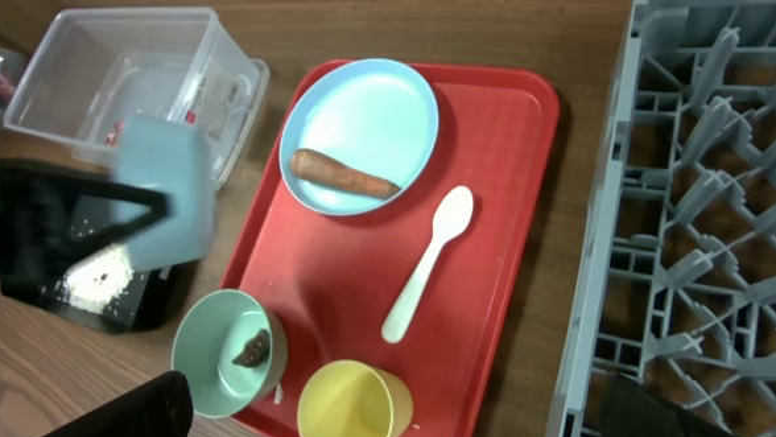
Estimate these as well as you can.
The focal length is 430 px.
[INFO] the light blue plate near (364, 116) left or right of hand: Left.
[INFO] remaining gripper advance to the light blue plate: 418 mm.
